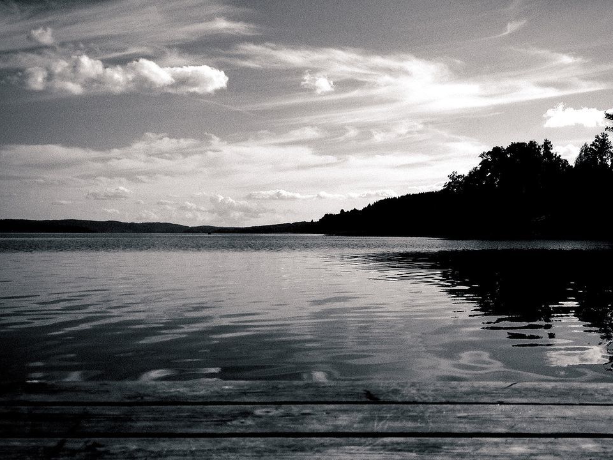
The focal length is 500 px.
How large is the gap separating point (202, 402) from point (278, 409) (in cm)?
64

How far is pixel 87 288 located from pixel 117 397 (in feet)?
70.1

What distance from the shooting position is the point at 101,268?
37613 millimetres

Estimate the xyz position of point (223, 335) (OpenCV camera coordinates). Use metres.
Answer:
(-2.05, 2.63, 12.63)

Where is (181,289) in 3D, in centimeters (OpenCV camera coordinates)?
(-563, 273, 2325)

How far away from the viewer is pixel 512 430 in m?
3.42

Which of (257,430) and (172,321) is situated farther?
(172,321)

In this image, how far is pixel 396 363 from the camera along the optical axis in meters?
9.76

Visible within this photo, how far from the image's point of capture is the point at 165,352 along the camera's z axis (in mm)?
10999

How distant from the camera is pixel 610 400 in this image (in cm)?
380

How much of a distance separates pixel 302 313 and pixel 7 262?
3601cm

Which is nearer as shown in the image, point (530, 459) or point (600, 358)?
point (530, 459)

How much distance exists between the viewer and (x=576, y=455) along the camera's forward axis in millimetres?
3096

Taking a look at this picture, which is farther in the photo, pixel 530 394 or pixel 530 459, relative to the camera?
pixel 530 394

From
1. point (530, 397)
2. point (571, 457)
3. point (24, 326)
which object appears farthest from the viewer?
point (24, 326)

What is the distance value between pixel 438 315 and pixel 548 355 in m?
5.09

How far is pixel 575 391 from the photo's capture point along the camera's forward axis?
156 inches

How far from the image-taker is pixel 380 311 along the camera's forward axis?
16089 millimetres

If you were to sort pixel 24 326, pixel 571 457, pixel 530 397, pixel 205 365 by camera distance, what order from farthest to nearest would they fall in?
1. pixel 24 326
2. pixel 205 365
3. pixel 530 397
4. pixel 571 457

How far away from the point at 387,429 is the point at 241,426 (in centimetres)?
104

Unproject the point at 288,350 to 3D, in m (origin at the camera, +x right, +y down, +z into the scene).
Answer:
(-0.38, 2.63, 10.95)

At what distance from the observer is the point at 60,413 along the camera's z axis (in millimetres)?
3963

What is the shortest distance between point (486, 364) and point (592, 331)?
481 cm
